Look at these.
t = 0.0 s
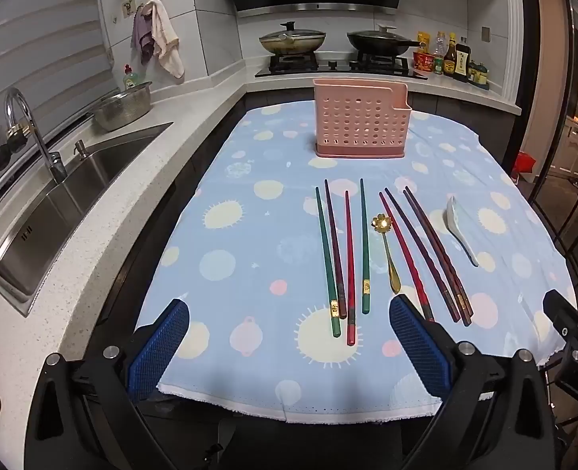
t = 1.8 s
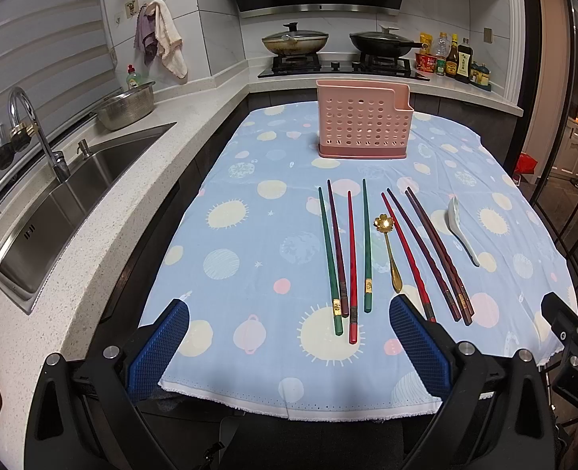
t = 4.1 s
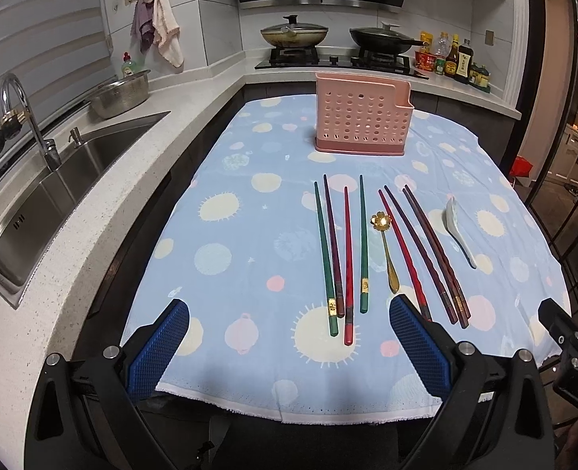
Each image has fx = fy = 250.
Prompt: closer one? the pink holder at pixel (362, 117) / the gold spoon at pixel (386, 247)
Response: That's the gold spoon.

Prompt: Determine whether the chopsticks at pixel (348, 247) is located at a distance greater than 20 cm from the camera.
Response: yes

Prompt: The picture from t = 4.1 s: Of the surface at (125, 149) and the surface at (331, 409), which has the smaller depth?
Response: The surface at (331, 409) sits closer.

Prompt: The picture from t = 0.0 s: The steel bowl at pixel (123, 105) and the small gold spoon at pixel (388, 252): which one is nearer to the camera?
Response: The small gold spoon is closer.

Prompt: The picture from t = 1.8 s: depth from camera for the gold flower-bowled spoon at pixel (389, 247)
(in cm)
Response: I'd estimate 30.0 cm.

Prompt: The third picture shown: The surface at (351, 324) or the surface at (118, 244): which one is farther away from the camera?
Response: The farther one is the surface at (118, 244).

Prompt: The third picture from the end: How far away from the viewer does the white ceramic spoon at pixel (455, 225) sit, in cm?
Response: Looks like 29.5 cm.

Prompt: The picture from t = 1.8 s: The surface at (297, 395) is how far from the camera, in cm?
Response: That's 19.0 cm.

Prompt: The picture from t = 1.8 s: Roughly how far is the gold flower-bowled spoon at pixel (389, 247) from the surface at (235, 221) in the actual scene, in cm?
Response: Estimated: 22.0 cm.

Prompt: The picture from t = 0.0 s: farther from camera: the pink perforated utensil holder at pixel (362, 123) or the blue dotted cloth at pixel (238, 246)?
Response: Looks like the pink perforated utensil holder.

